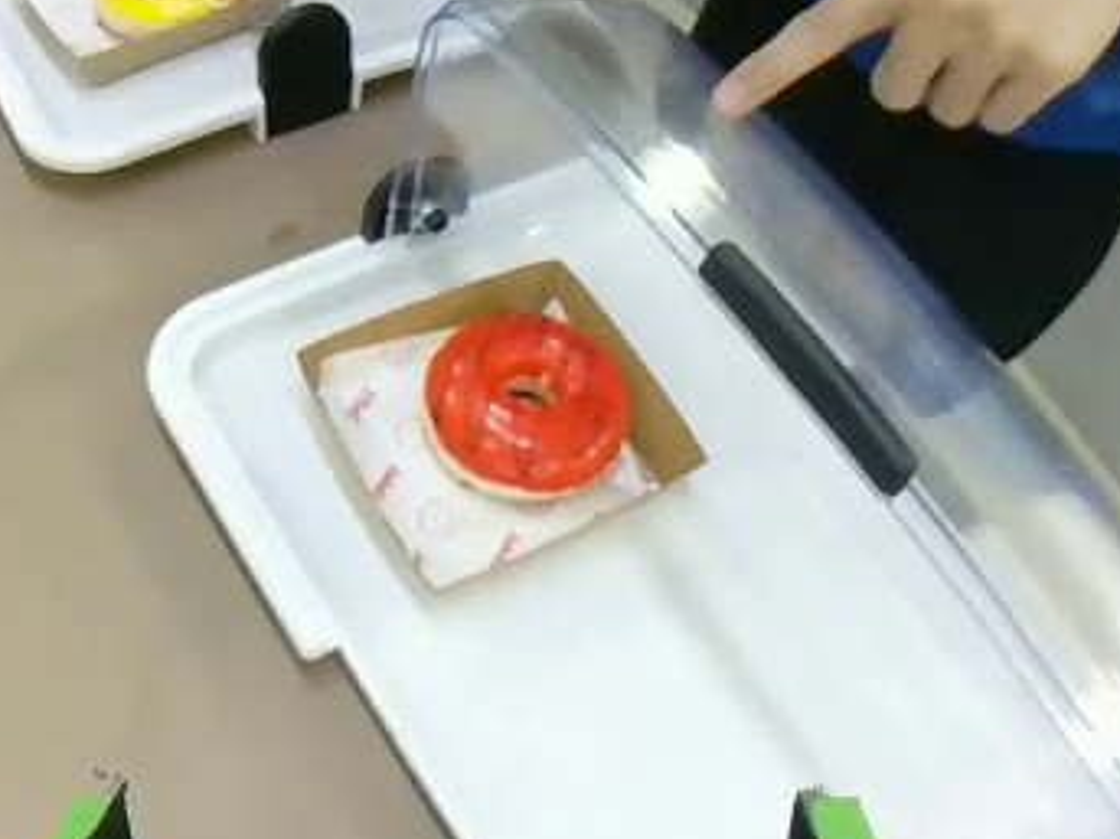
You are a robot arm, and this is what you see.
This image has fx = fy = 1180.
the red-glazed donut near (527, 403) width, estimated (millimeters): 90
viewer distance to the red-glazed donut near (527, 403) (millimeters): 517
